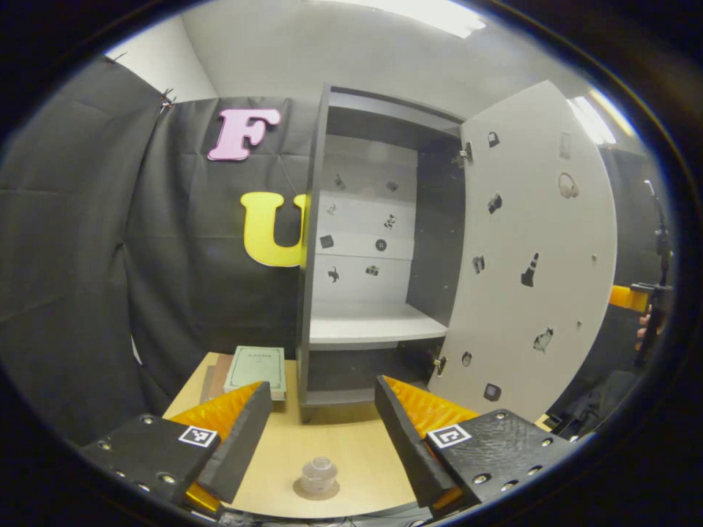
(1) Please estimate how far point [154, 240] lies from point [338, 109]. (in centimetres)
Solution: Around 84.3 centimetres.
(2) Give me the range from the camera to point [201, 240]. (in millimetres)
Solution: Around 751 millimetres.
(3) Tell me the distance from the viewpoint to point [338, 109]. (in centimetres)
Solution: Around 43.4 centimetres.
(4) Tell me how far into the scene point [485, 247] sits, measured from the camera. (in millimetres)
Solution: Around 448 millimetres.
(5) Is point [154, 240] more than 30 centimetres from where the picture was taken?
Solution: Yep.
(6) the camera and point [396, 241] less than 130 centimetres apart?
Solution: Yep.
